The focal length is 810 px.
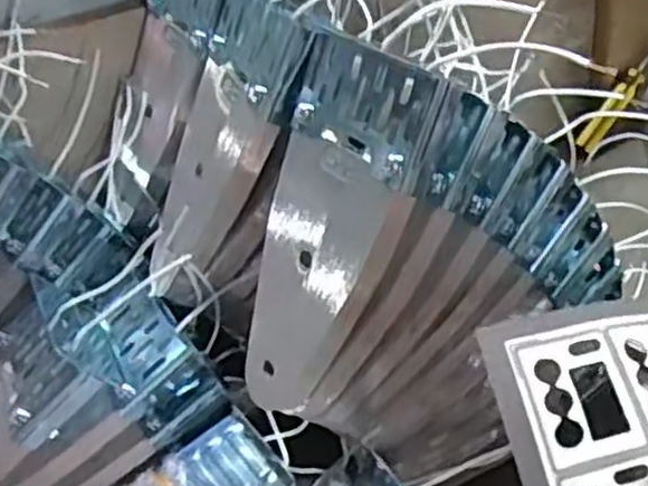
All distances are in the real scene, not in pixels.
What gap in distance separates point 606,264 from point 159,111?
24.7 cm

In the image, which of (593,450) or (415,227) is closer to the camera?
(593,450)

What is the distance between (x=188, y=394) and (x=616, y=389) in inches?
9.03

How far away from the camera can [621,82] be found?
65.5 cm

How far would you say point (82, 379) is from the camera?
372 millimetres

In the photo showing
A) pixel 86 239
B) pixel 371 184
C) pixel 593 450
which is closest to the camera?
pixel 593 450

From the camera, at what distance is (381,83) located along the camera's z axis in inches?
12.17

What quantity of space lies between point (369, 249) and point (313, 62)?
86mm

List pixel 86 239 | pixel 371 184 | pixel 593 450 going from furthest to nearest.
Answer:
1. pixel 86 239
2. pixel 371 184
3. pixel 593 450

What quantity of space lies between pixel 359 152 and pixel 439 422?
5.81 inches

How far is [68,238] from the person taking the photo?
425 millimetres

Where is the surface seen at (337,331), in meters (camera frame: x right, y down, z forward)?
(0.007, 0.036, 0.324)

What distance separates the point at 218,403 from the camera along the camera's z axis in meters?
0.414

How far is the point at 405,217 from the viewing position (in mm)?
306

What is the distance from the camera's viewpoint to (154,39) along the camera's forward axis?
452 mm

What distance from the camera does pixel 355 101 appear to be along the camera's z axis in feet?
1.053

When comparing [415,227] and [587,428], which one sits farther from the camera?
[415,227]

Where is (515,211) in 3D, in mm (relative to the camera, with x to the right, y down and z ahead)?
(82, -13, 338)

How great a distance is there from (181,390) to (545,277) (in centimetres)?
18.6

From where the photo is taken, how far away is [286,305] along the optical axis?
13.55 inches

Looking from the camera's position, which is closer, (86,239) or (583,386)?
(583,386)

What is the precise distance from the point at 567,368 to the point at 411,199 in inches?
3.53

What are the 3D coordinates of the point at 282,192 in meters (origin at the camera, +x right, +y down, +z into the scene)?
(-0.017, -0.021, 0.351)
